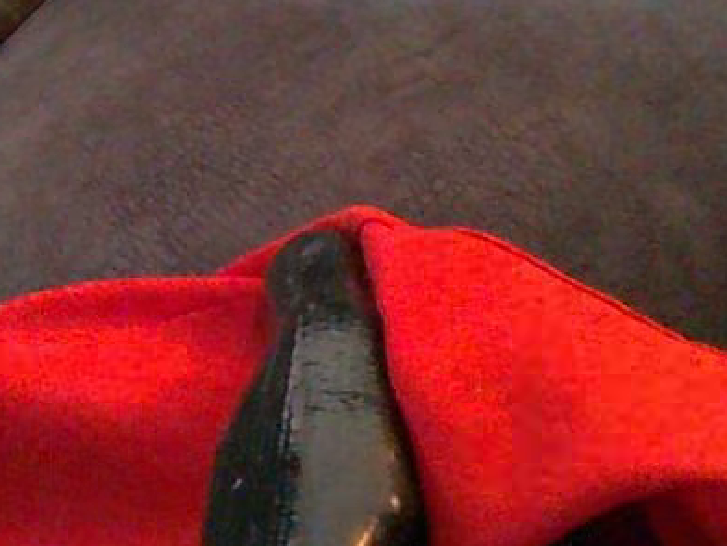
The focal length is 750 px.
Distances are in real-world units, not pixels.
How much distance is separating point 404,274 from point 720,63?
0.208 m

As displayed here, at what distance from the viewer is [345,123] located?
0.243m

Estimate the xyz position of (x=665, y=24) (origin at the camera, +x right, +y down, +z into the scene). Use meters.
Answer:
(0.100, -0.083, 0.255)

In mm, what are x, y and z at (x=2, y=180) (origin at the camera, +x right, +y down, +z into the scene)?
(-131, -33, 254)

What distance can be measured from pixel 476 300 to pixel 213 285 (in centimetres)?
5.0

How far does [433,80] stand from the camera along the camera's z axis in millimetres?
249

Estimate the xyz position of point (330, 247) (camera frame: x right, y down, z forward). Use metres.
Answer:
(-0.004, -0.003, 0.085)

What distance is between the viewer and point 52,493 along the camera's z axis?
0.286ft

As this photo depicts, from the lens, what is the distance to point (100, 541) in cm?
8.5

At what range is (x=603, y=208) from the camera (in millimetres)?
220

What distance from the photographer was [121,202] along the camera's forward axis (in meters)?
0.239

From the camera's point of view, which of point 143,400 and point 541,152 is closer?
point 143,400

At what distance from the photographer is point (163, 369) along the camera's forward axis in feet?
0.318

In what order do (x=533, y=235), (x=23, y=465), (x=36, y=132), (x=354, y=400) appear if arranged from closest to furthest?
(x=354, y=400) → (x=23, y=465) → (x=533, y=235) → (x=36, y=132)

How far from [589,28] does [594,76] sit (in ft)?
0.080

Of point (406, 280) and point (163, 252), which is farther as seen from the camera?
point (163, 252)

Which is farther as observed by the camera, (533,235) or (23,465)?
(533,235)

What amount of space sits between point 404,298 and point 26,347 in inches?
2.30

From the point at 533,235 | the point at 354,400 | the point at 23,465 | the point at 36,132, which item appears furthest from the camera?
the point at 36,132

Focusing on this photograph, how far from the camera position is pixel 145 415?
0.297ft

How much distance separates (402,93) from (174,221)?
86 millimetres

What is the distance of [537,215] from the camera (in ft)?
0.722

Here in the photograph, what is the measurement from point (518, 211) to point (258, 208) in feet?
0.256
